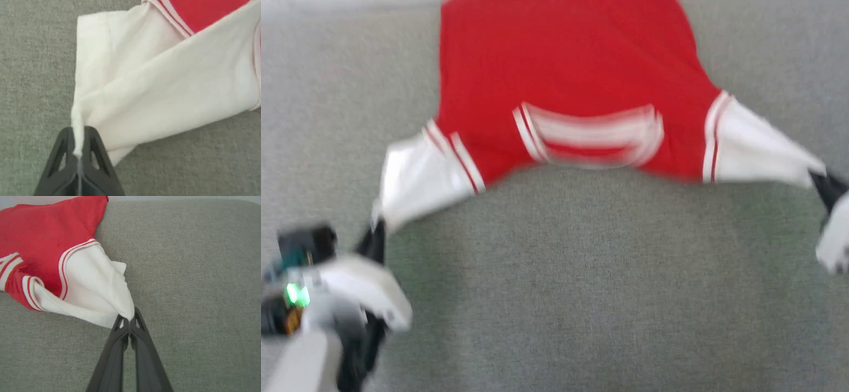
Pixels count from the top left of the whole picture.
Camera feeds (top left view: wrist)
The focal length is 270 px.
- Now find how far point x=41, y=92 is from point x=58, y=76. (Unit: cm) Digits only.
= 1.4
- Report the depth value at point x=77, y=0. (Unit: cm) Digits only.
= 19.1
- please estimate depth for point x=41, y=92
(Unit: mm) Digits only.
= 142
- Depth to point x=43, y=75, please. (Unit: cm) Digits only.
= 14.7
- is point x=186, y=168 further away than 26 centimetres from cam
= no
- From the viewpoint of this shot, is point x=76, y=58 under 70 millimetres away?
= no
